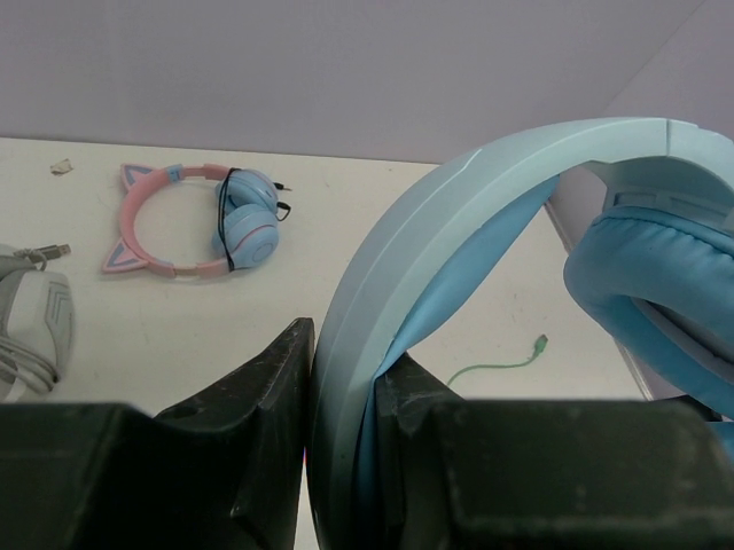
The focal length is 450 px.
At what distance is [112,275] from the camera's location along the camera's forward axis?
559mm

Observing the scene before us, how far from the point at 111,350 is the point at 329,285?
0.286m

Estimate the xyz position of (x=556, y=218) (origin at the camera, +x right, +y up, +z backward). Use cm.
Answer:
(40.9, 12.6, -92.3)

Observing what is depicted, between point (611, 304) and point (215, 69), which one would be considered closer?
point (611, 304)

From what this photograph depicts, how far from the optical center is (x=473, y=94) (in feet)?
2.424

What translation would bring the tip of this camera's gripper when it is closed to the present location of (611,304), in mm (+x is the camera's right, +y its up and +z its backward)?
(102, 7, -21)

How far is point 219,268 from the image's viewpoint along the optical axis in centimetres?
56.8

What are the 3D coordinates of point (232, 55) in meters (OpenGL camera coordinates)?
(-0.166, 0.295, -0.588)

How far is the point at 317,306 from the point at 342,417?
1.726ft

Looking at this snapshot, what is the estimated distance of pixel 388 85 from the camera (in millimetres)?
687

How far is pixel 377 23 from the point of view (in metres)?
0.594

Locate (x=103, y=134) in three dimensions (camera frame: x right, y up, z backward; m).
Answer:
(-0.369, 0.210, -0.647)

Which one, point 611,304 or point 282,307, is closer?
point 611,304

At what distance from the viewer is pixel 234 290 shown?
599 mm

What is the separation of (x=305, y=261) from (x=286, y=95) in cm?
24.7

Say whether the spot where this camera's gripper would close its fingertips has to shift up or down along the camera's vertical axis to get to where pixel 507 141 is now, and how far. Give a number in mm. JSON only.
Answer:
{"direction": "up", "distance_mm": 51}

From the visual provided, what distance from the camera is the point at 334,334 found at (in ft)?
0.349

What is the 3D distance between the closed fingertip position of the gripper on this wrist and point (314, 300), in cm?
48.2

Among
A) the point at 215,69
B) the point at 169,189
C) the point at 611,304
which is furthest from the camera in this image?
the point at 169,189

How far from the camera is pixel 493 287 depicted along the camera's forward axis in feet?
2.444

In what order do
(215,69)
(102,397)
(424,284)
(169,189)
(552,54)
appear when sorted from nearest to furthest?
(424,284) → (102,397) → (215,69) → (169,189) → (552,54)

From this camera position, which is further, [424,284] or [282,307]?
[282,307]

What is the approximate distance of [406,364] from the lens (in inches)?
4.02

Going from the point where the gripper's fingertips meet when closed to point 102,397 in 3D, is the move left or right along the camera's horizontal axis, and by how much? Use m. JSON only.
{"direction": "left", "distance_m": 0.274}

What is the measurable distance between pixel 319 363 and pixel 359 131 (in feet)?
2.290

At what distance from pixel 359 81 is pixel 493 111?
26.2 centimetres

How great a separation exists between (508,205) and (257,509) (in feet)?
0.270
